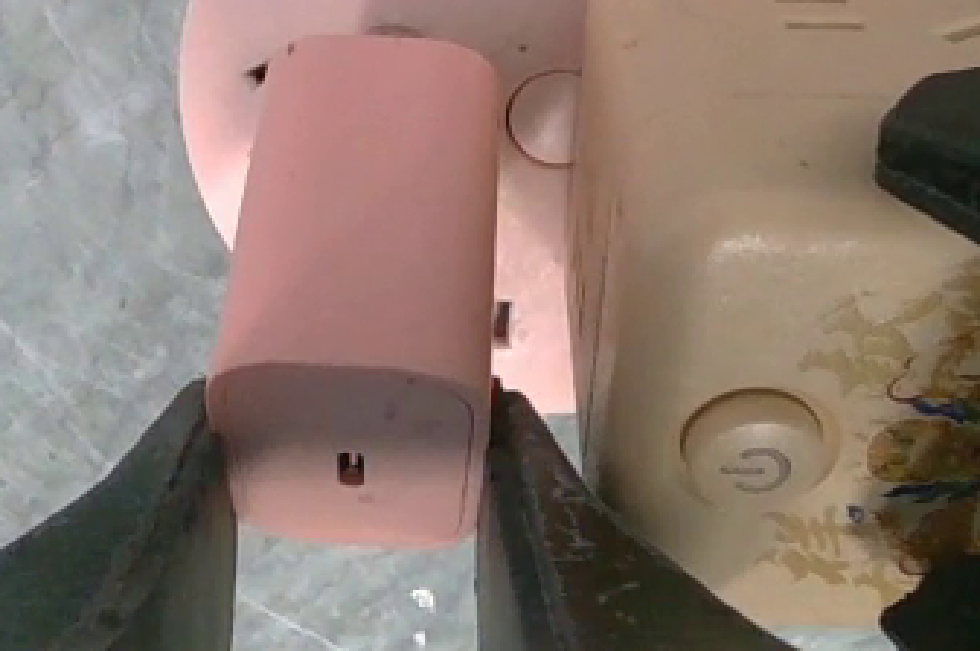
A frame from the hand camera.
Sanity check: how long is the pink plug block really, in millimetres? Answer in JSON.

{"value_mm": 60}

open gripper how much for the pink plug block, in millimetres? Answer in JSON.

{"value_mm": 27}

Calculate the distance from the beige cube adapter located at 868,411 to the pink plug block located at 347,396. Report lengths in millimetres. Answer in JSON.

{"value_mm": 49}

Tell me the distance from the viewpoint to the pink plug block. Report lengths in millimetres. Answer in JSON.

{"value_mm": 124}

